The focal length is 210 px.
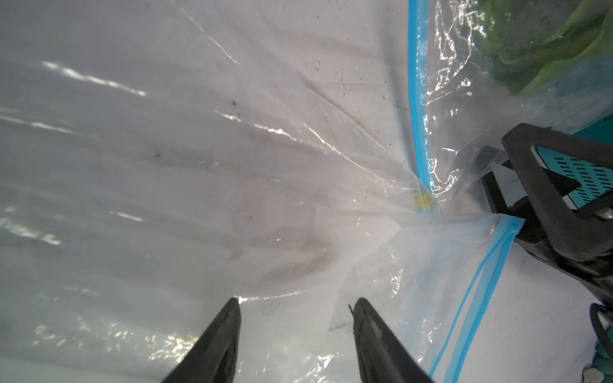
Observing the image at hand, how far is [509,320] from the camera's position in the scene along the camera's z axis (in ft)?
0.835

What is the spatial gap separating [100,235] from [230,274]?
62 millimetres

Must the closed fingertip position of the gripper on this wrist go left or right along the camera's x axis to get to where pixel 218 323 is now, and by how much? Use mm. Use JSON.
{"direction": "left", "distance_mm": 30}

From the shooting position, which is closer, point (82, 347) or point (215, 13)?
point (82, 347)

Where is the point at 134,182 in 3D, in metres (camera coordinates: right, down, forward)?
(-0.080, -0.003, 0.103)

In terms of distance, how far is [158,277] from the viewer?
10.8 centimetres

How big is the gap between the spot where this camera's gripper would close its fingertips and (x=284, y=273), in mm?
43

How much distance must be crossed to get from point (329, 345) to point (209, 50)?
19.0cm

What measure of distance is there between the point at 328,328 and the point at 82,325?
13.4 cm

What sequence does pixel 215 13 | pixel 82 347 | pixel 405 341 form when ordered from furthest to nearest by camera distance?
pixel 405 341, pixel 215 13, pixel 82 347

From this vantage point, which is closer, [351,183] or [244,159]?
[244,159]

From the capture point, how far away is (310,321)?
14.5 centimetres

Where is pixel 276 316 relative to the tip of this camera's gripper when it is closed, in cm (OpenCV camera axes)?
(-1.6, 2.5, 4.0)

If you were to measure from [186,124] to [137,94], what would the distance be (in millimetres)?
24

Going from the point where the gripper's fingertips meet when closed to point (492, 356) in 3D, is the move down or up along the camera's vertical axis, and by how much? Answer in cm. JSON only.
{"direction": "down", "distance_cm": 12.5}

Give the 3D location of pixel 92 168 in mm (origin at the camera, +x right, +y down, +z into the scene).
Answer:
(-94, -9, 96)

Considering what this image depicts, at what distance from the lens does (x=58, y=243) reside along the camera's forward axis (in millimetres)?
92

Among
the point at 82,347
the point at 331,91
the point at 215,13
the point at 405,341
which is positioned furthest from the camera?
the point at 405,341

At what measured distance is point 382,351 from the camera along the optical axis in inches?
2.66

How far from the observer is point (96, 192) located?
97mm

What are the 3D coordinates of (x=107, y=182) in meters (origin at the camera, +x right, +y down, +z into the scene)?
(-0.089, -0.003, 0.099)

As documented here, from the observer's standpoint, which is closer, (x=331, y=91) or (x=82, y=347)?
(x=82, y=347)

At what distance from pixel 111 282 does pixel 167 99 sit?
86 millimetres

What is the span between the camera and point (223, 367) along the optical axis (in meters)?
0.061

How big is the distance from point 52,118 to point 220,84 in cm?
7.2

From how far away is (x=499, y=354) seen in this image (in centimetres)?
24.6

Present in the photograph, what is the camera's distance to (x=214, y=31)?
0.381 feet
